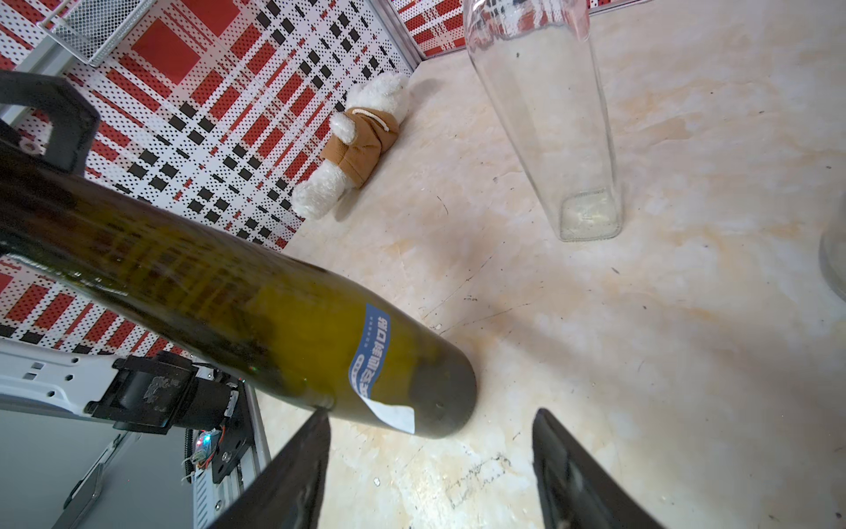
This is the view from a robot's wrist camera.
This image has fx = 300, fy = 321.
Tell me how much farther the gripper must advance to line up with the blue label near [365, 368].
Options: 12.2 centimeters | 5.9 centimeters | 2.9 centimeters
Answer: 5.9 centimeters
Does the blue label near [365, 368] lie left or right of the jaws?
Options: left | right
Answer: left
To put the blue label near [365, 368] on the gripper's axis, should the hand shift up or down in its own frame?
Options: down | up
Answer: down
